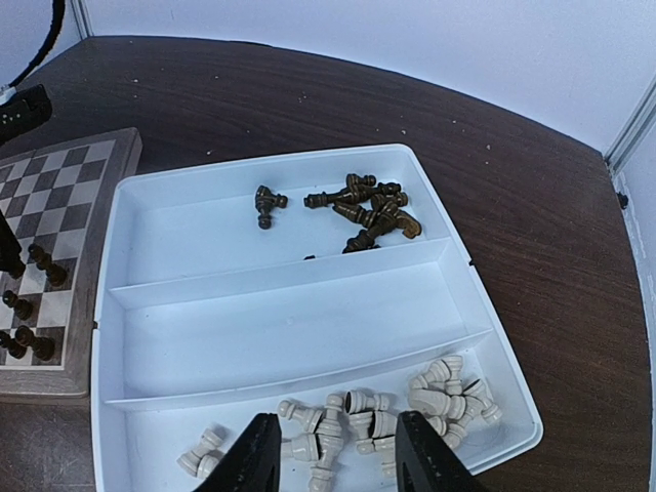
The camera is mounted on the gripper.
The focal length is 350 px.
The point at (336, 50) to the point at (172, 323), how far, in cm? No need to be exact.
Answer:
50cm
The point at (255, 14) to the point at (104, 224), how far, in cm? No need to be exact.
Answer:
47cm
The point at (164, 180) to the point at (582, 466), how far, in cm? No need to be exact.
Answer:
42cm
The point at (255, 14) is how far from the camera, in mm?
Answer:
514mm
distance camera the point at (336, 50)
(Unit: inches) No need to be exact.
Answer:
21in
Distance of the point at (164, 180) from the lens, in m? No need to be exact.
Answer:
0.27m
